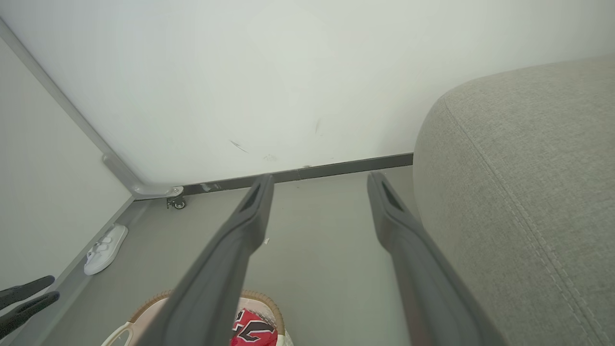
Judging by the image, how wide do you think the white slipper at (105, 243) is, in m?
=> 0.074
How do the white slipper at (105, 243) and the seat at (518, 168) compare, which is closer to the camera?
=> seat
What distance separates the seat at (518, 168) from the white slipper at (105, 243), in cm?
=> 101.7
